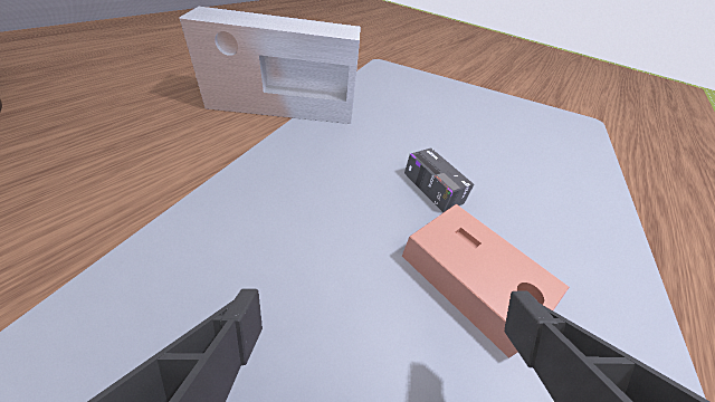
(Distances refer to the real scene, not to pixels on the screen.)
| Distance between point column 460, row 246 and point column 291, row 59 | 228 mm |
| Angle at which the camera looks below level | 45° |
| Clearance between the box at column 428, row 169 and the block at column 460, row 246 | 11 mm |
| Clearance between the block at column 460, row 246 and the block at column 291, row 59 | 150 mm |
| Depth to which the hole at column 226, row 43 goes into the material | 5 mm |
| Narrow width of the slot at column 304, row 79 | 34 mm |
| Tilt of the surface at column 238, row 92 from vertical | 0° |
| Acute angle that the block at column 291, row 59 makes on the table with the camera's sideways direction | 1° |
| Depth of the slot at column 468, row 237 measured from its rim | 4 mm |
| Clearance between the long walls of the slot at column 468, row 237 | 7 mm |
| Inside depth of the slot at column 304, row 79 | 17 mm |
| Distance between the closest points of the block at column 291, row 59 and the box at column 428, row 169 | 89 mm |
